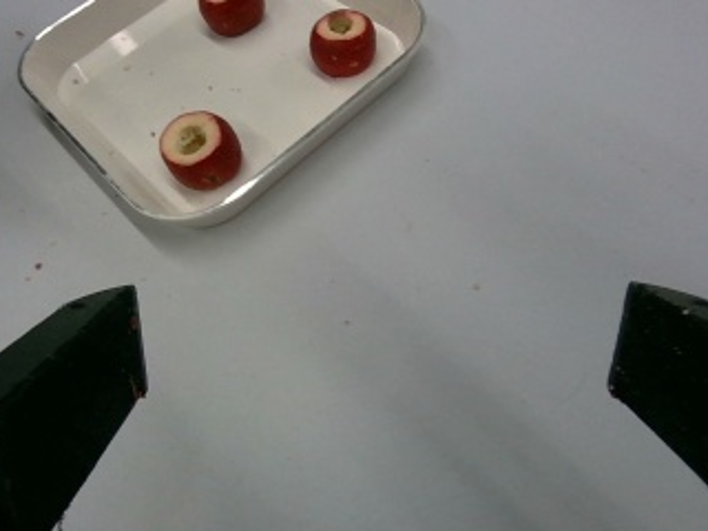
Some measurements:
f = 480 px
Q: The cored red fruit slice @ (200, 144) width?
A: 2.8 cm
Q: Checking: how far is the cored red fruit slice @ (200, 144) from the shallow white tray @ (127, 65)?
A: 8.7 cm
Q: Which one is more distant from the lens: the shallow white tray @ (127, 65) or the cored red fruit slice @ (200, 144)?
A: the shallow white tray
